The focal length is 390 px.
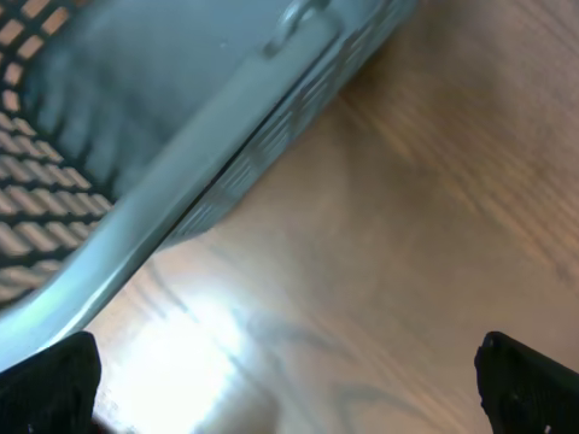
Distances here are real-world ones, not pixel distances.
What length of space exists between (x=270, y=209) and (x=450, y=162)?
18.2cm

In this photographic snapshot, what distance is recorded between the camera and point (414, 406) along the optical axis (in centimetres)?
36.8

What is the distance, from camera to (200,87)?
0.373 metres

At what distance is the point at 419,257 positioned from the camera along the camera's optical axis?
379 mm

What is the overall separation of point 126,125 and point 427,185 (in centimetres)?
29.6

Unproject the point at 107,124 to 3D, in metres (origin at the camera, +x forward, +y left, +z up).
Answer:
(0.370, 0.173, 0.088)

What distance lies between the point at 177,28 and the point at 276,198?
19.1 centimetres

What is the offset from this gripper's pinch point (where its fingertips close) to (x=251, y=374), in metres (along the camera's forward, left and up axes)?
(0.277, 0.034, -0.116)

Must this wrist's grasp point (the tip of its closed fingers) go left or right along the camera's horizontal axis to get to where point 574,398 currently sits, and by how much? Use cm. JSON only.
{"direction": "right", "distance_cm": 4.9}

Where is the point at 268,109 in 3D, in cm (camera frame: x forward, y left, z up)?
(11.0, 0.6, 3.0)

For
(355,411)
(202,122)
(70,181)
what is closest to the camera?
(202,122)

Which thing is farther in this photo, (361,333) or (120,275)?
(361,333)

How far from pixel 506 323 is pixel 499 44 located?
278 millimetres

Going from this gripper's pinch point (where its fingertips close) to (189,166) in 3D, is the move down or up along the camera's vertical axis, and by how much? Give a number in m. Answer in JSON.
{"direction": "up", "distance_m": 0.047}

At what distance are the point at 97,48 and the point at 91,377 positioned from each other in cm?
37.3

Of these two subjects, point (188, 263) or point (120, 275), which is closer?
point (120, 275)

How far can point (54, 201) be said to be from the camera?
0.275 m

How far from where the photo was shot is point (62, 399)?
0.084m

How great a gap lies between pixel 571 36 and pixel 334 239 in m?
0.315

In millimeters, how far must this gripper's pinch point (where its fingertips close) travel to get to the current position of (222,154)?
54

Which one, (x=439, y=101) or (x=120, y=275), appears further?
(x=439, y=101)

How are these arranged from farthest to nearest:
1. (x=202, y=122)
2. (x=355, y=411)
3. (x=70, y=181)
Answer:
(x=355, y=411) > (x=70, y=181) > (x=202, y=122)

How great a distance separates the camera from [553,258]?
0.378 metres

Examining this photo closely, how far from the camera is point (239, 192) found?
31.6 cm

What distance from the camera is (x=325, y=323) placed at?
0.375 metres

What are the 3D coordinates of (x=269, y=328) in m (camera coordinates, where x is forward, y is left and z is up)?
(0.375, 0.019, -0.107)

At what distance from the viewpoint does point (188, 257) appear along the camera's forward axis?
38.2cm
